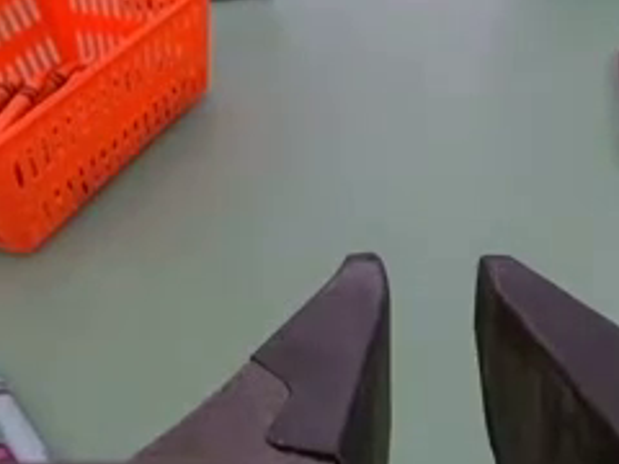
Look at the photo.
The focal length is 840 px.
The spot at pixel (x=517, y=426) has a depth from the camera of three inches.
As far as I can tell, the spot at pixel (x=432, y=42) is seventeen inches from the camera.
From the viewpoint of this photo, the spot at pixel (x=91, y=336) is twelve inches away.
Measured from the camera, the spot at pixel (x=506, y=47) is seventeen inches away.
From where the picture was taken, the spot at pixel (x=1, y=277) is about fourteen inches away.
In camera coordinates, the spot at pixel (x=127, y=148) has a depth of fifteen inches.
